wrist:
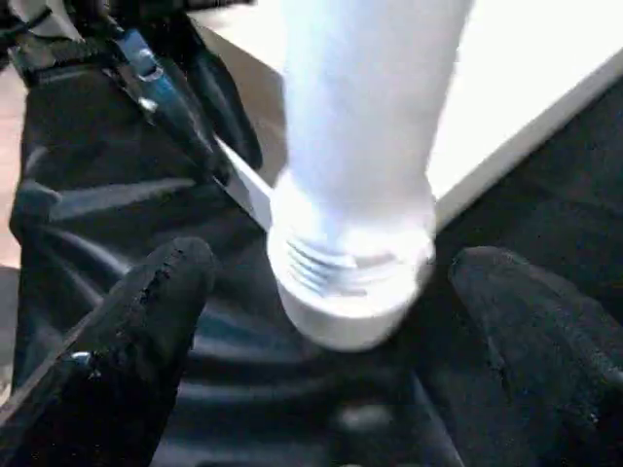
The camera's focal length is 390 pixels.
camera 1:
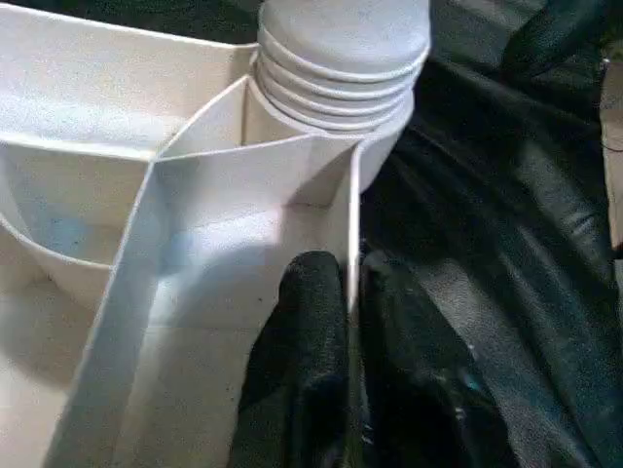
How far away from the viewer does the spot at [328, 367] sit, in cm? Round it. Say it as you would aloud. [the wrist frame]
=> fifteen centimetres
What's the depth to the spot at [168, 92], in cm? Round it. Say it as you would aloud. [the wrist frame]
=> nineteen centimetres
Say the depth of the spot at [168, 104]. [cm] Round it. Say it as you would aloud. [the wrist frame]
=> nineteen centimetres
